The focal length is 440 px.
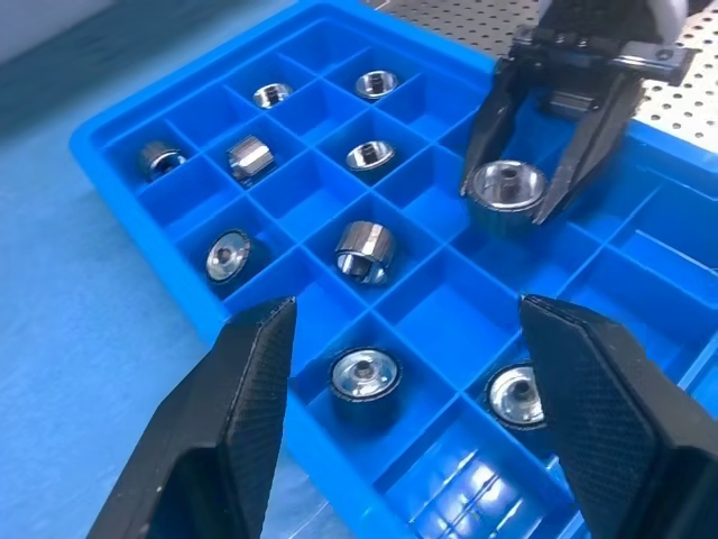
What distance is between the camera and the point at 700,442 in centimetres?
5.7

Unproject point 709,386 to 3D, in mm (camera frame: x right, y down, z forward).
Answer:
(127, 41, 157)

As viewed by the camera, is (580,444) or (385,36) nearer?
(580,444)

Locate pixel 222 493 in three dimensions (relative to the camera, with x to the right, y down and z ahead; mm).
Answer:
(-19, 32, 63)

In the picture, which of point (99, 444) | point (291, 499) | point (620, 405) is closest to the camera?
point (620, 405)

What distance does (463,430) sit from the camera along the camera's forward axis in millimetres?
197

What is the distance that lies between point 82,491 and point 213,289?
0.388ft

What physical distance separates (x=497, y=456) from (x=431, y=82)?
243 millimetres

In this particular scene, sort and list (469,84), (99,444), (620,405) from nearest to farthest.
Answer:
(620,405) < (99,444) < (469,84)

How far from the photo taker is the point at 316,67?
0.36 m

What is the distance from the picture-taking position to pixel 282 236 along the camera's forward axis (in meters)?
0.25

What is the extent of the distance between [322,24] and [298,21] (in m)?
0.02

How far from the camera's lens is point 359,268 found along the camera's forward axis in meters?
0.24

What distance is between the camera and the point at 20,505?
218mm

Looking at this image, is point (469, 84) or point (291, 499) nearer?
point (291, 499)

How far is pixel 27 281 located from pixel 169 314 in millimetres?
123

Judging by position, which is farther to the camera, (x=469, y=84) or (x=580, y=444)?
(x=469, y=84)

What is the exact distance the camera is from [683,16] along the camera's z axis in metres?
0.20

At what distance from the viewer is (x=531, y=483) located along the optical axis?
178mm

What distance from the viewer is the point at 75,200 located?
339mm

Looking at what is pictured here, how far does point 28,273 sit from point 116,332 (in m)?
0.10

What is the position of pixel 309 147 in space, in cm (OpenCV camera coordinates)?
(-3.1, -7.9, 27.9)

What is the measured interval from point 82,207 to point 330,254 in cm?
21.3
